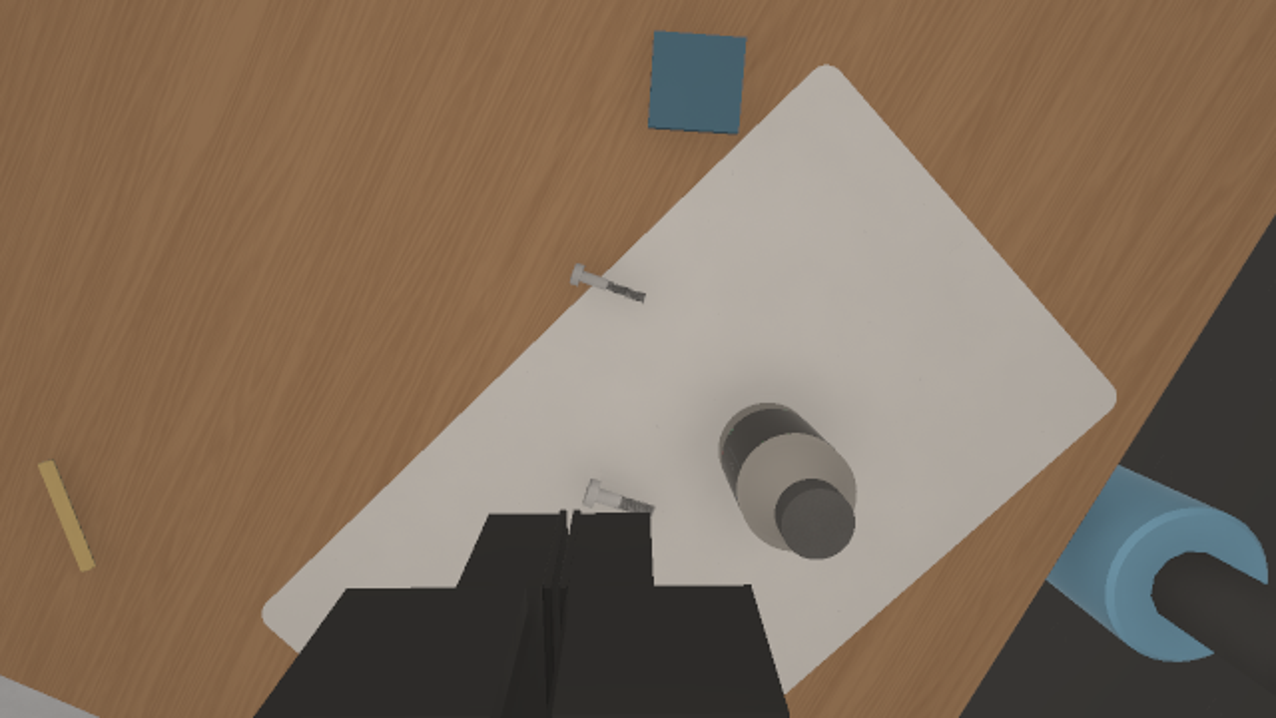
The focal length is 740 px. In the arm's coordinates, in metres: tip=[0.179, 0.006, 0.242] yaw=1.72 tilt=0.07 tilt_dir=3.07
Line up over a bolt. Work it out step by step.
Bolt: pixel (603, 284)
Where the gripper would land: (607, 341)
Offset right in the image ≈ -0.002 m
Offset up in the image ≈ 0.031 m
Image right, in the arm's axes = (cos(yaw), sin(yaw)) = (cos(1.72), sin(1.72)) = (-0.149, 0.989)
Image up, in the arm's axes = (-sin(yaw), cos(yaw)) = (-0.989, -0.149)
Move = offset right · image right + offset up · image up = -0.002 · (-0.149, 0.989) + 0.031 · (-0.989, -0.149) = (-0.030, -0.007) m
Target = tip + move = (0.179, 0.006) + (-0.030, -0.007) = (0.149, -0.001) m
Distance to move = √((-0.030)² + (-0.007)²) = 0.031 m
Lined up to begin with (within 0.02 m)? 0.031 ≥ 0.02, so no
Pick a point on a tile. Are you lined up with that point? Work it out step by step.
Tile: pixel (696, 82)
Where the gripper would land: (607, 341)
Offset right in the image ≈ 0.046 m
Offset up in the image ≈ 0.131 m
Image right, in the arm's axes = (cos(yaw), sin(yaw)) = (cos(1.72), sin(1.72)) = (-0.149, 0.989)
Image up, in the arm's axes = (-sin(yaw), cos(yaw)) = (-0.989, -0.149)
Move = offset right · image right + offset up · image up = 0.046 · (-0.149, 0.989) + 0.131 · (-0.989, -0.149) = (-0.136, 0.026) m
Target = tip + move = (0.179, 0.006) + (-0.136, 0.026) = (0.043, 0.032) m
Distance to move = √((-0.136)² + 0.026²) = 0.138 m
Lined up (within 0.02 m)? 0.138 ≥ 0.02, so no
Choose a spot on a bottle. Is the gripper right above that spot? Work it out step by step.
Bottle: pixel (788, 481)
Where the gripper would land: (607, 341)
Offset right in the image ≈ 0.077 m
Offset up in the image ≈ -0.048 m
Image right, in the arm's axes = (cos(yaw), sin(yaw)) = (cos(1.72), sin(1.72)) = (-0.149, 0.989)
Image up, in the arm's axes = (-sin(yaw), cos(yaw)) = (-0.989, -0.149)
Move = offset right · image right + offset up · image up = 0.077 · (-0.149, 0.989) + (-0.048) · (-0.989, -0.149) = (0.036, 0.083) m
Target = tip + move = (0.179, 0.006) + (0.036, 0.083) = (0.215, 0.089) m
Distance to move = √(0.036² + 0.083²) = 0.090 m
Lined up (within 0.02 m)? 0.090 ≥ 0.02, so no
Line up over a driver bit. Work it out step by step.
Driver bit: pixel (66, 515)
Where the gripper would land: (607, 341)
Offset right in the image ≈ -0.291 m
Offset up in the image ≈ -0.093 m
Image right, in the arm's axes = (cos(yaw), sin(yaw)) = (cos(1.72), sin(1.72)) = (-0.149, 0.989)
Image up, in the arm's axes = (-sin(yaw), cos(yaw)) = (-0.989, -0.149)
Move = offset right · image right + offset up · image up = -0.291 · (-0.149, 0.989) + (-0.093) · (-0.989, -0.149) = (0.135, -0.274) m
Target = tip + move = (0.179, 0.006) + (0.135, -0.274) = (0.314, -0.268) m
Distance to move = √(0.135² + (-0.274)²) = 0.305 m
Lined up to begin with (within 0.02 m)? 0.305 ≥ 0.02, so no
